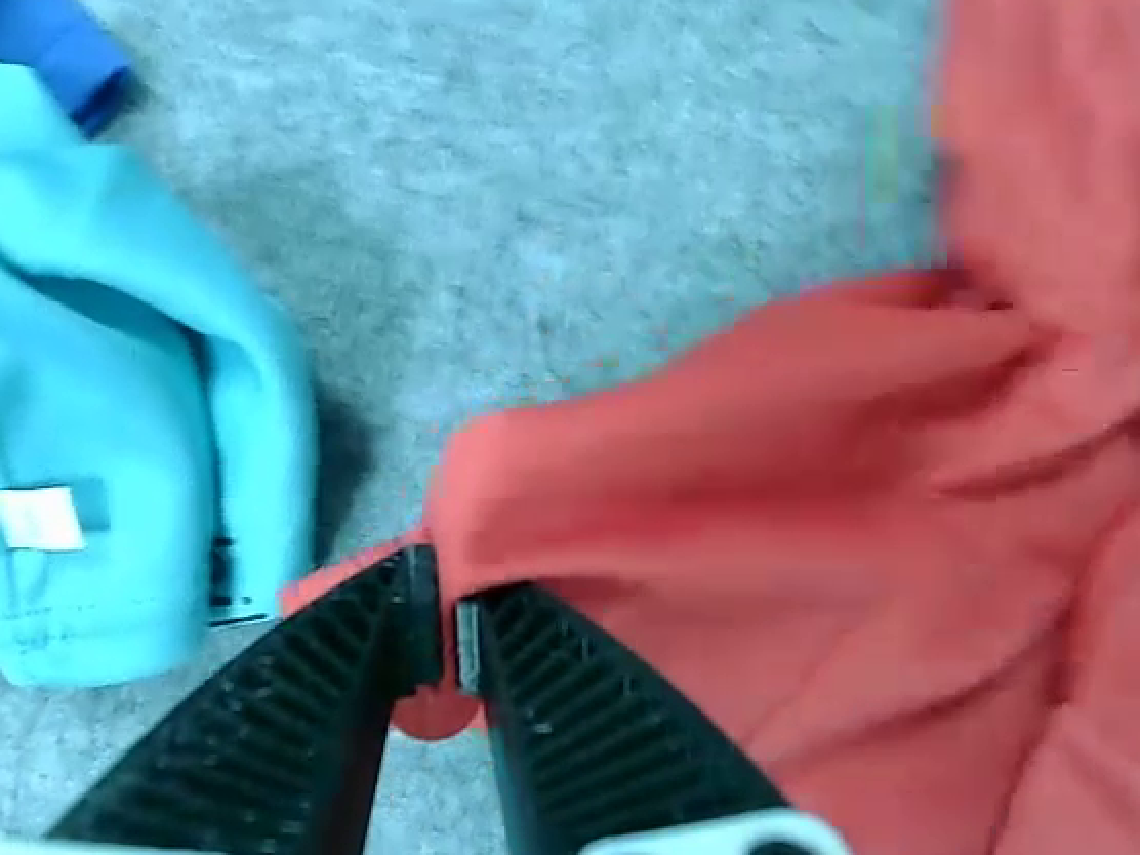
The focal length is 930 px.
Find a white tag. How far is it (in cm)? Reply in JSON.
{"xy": [37, 515], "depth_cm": 20.1}
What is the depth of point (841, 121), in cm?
25.5
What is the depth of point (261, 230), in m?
0.244
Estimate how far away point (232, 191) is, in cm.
24.5
